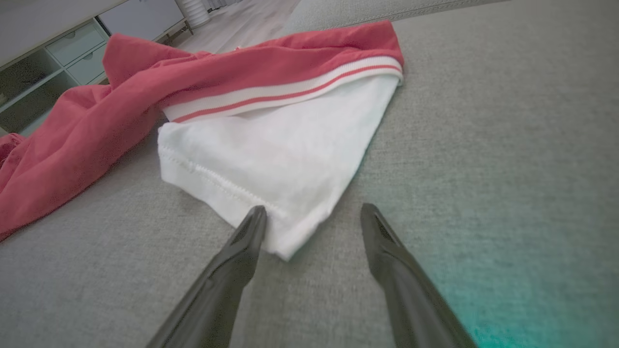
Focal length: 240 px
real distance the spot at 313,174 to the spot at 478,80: 106 mm
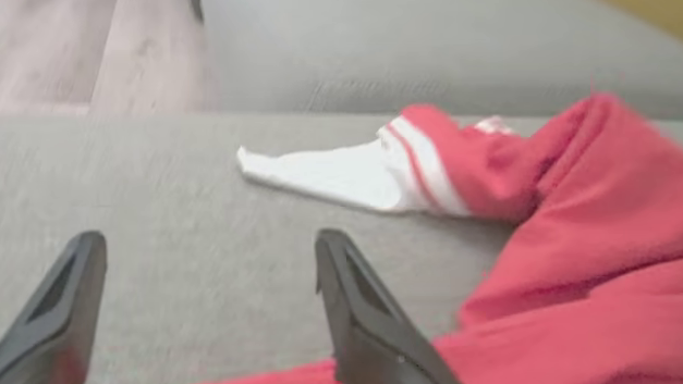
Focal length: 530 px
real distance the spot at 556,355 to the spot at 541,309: 39 mm
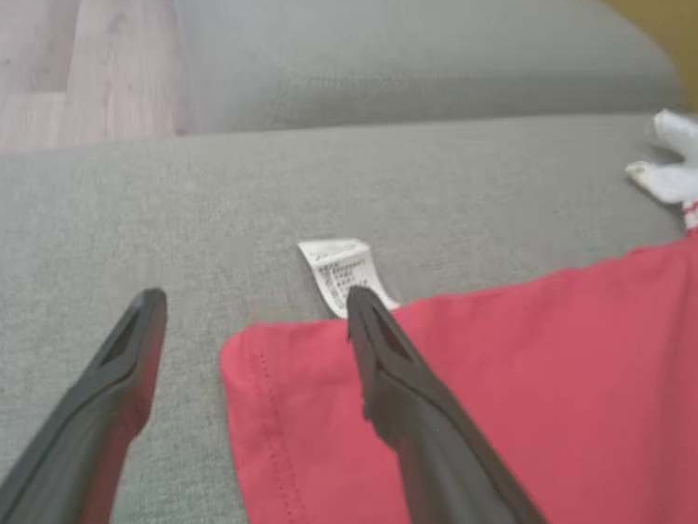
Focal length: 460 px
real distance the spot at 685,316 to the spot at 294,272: 168 mm
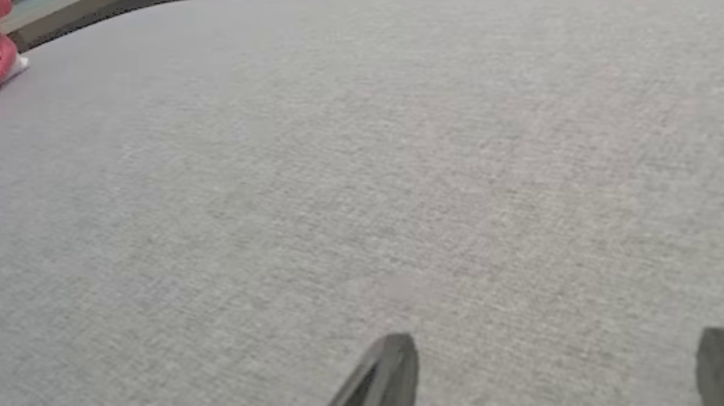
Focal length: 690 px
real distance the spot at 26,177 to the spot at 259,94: 86 mm
